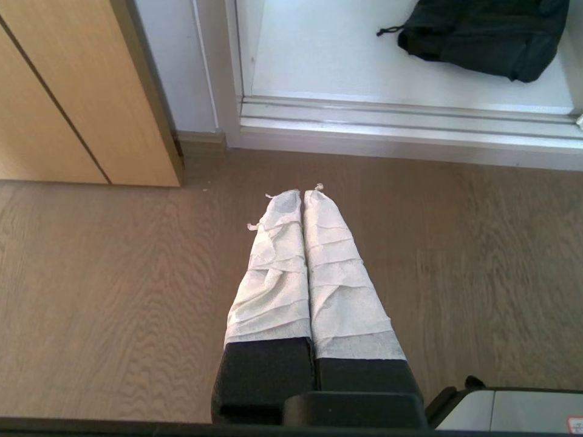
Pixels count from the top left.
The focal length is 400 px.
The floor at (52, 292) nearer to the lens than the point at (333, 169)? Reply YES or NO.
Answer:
YES
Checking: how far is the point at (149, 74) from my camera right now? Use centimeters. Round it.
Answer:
It's 60 cm away.
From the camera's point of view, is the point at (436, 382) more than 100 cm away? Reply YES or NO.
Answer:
NO
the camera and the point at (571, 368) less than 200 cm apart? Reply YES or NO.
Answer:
YES
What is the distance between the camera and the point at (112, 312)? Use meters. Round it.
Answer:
0.74 m.
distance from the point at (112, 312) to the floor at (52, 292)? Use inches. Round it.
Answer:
I'd say 5 in.
